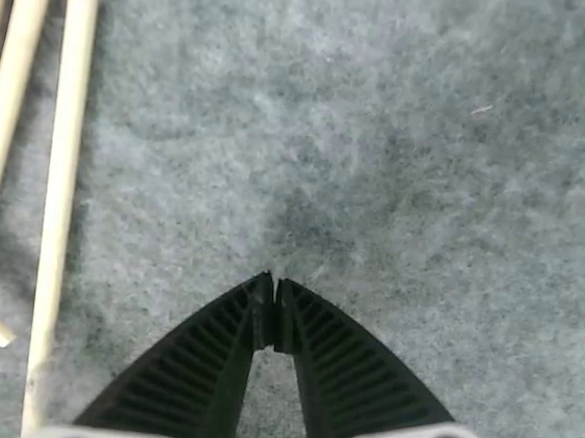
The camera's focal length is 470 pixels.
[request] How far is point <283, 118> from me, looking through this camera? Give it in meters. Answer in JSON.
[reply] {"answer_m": 0.114}
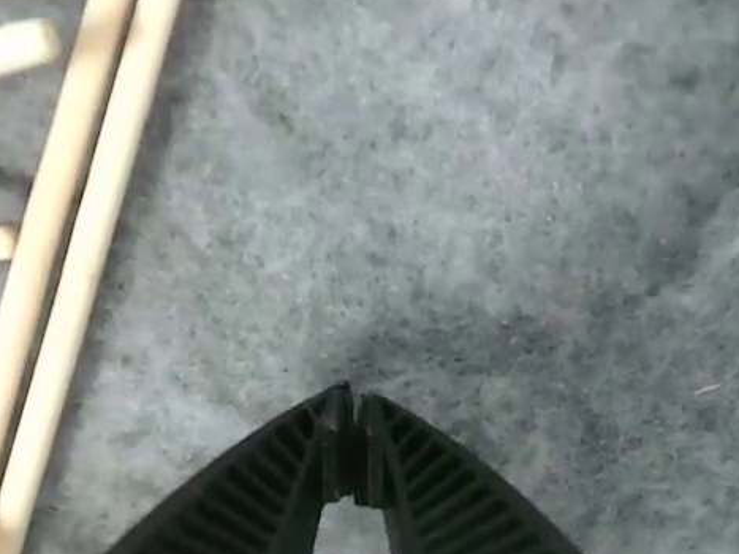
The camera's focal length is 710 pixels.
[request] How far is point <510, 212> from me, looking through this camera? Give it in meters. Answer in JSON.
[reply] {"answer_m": 0.125}
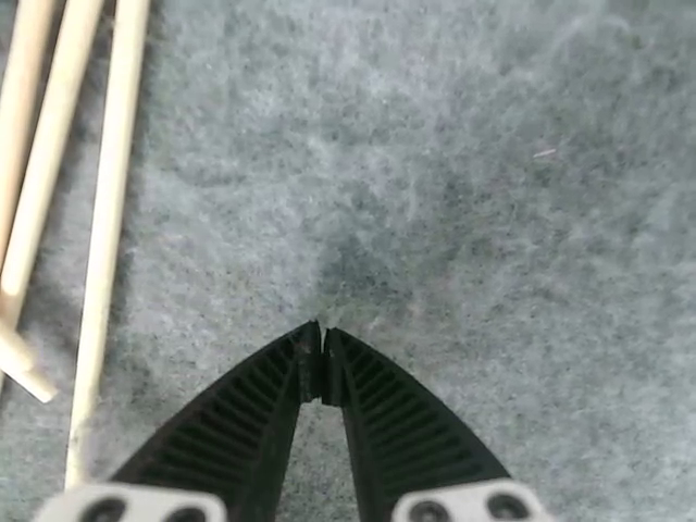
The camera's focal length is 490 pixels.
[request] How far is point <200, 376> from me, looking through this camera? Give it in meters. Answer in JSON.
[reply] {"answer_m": 0.133}
